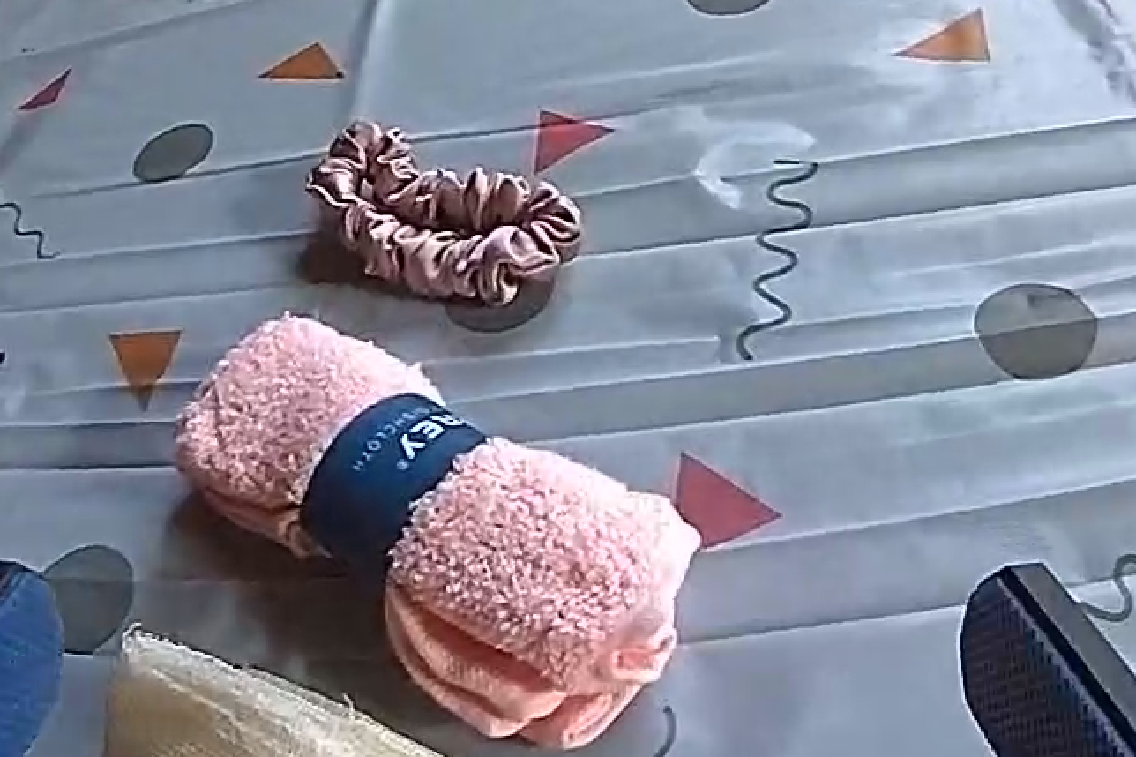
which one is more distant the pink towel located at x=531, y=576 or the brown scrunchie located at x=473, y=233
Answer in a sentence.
In terms of distance to the camera, between the pink towel located at x=531, y=576 and the brown scrunchie located at x=473, y=233 the larger belongs to the brown scrunchie.
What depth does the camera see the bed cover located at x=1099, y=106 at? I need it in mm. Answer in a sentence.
From the lens, the bed cover located at x=1099, y=106 is about 278mm away.
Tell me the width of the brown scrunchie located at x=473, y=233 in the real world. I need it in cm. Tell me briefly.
In reality, the brown scrunchie located at x=473, y=233 is 3.5cm wide.
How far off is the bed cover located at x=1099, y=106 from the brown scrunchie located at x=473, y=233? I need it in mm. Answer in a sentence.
In the real scene, the brown scrunchie located at x=473, y=233 and the bed cover located at x=1099, y=106 are separated by 184mm, point to point.
